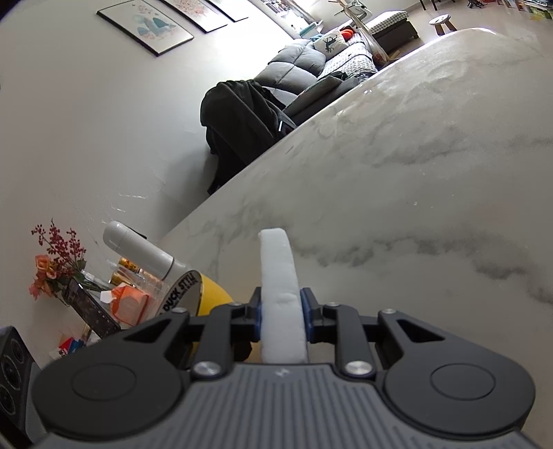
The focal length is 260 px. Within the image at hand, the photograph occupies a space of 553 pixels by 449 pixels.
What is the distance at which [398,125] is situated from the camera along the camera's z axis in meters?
0.232

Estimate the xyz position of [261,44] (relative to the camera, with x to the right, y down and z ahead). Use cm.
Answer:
(-26.3, -209.9, 234.4)

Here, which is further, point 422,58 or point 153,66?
point 153,66

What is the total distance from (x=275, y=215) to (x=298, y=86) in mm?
1931

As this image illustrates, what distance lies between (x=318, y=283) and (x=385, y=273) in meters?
0.059

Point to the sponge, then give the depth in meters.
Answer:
(282, 294), 0.107 meters

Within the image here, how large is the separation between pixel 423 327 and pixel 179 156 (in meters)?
1.378

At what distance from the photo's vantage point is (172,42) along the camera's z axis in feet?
4.493

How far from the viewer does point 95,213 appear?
2.784ft

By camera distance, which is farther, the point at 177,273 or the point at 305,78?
the point at 305,78

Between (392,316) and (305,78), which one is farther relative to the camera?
(305,78)

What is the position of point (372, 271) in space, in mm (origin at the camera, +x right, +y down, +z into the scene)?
(59, 28, 166)

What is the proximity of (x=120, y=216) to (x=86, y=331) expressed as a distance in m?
0.503

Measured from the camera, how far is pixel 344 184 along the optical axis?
247 millimetres

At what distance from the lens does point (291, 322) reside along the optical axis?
0.310 feet

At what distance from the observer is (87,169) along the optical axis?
85.5cm

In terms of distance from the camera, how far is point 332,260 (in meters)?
0.202

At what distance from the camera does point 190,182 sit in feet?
4.083
